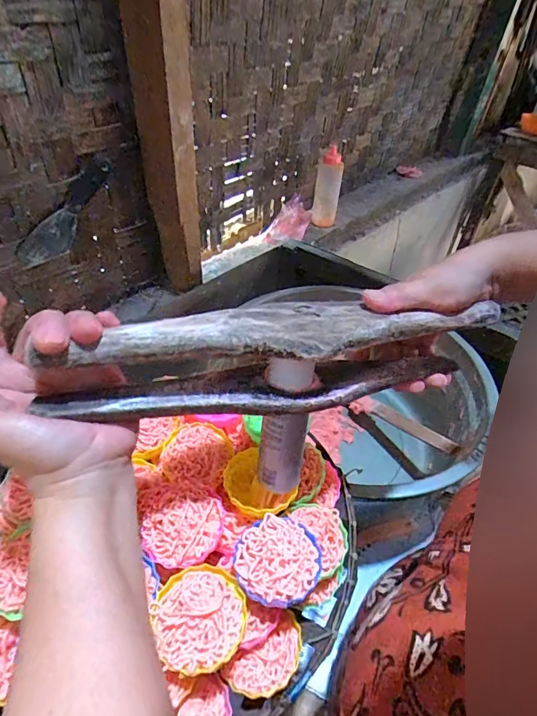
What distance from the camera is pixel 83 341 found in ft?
0.724

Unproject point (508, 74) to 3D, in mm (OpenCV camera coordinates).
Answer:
(757, -895, 1267)

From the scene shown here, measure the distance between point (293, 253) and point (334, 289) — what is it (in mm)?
129

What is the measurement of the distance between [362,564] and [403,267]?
1280 mm

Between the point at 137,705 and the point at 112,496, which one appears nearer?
the point at 137,705

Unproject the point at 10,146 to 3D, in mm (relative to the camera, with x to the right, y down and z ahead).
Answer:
(-325, -267, 525)

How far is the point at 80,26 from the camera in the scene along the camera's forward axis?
49.7cm

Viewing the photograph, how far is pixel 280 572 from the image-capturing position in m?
0.289

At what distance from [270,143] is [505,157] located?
0.996 meters

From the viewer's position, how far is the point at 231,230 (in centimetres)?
104.0

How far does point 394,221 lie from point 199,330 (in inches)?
49.29

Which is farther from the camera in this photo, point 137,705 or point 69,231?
point 69,231

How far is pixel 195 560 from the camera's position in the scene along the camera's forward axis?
0.987 feet

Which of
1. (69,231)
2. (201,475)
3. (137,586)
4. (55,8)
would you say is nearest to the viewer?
(137,586)

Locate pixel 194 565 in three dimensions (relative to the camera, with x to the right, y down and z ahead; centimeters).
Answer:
(-5.2, 14.6, 29.9)

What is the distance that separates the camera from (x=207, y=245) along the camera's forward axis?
932mm

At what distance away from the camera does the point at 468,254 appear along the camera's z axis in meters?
0.313

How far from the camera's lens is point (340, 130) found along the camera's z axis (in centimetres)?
104.4

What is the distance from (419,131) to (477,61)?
0.748ft

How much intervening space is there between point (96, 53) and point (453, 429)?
2.336 feet

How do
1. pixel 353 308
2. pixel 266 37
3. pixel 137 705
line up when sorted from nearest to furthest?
1. pixel 137 705
2. pixel 353 308
3. pixel 266 37

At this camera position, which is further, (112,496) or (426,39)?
(426,39)

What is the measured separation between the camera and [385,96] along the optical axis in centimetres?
108.7
